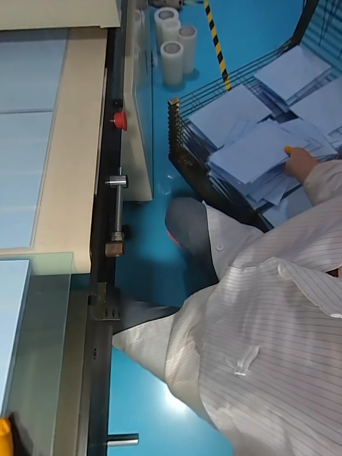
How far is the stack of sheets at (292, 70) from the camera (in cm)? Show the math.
Edge pixels: (268, 88), (313, 53)
Physical size ≈ 24.1 cm
Apparent size = √((313 - 268)² + (88 - 53)²) = 57 px
Focal length ≈ 240 px
Depth = focal length × physical size / apparent size = 240 × 24.1 / 57 = 101.5 cm
